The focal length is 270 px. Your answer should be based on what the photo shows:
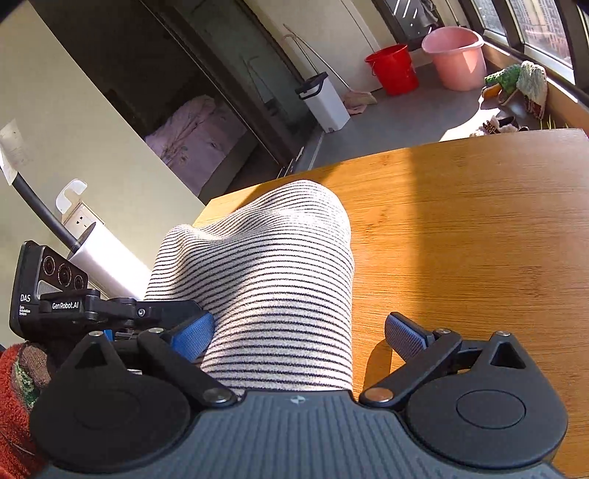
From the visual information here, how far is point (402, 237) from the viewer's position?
0.625ft

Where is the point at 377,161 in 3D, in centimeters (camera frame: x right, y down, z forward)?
(8.4, -9.3, 27.1)

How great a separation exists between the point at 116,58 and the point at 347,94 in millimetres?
1618

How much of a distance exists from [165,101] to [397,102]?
5.094ft

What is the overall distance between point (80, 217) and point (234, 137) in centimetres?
170.2

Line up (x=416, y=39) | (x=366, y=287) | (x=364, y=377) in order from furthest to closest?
(x=416, y=39) → (x=366, y=287) → (x=364, y=377)

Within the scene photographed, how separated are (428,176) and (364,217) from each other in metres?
0.068

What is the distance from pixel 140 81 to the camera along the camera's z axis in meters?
1.302

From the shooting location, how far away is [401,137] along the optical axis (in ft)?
4.215

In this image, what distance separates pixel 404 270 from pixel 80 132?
89.0 cm

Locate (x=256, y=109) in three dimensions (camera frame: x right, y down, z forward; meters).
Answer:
(-0.232, -0.795, 1.412)

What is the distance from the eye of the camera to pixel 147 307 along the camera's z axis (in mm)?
147

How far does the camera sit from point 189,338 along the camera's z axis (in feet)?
0.331

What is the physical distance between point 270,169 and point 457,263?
1745mm

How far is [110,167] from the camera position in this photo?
2.143 feet

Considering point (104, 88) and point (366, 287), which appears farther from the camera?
point (104, 88)

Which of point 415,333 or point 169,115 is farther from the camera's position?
point 169,115

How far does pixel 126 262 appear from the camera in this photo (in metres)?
0.448

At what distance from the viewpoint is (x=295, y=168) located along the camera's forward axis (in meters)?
1.621

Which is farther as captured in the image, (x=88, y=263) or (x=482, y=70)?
(x=482, y=70)

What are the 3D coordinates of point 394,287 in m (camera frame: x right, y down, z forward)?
(0.062, 0.024, 0.169)

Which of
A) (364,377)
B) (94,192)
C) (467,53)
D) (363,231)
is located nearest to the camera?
(364,377)

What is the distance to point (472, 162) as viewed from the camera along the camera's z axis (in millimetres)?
191
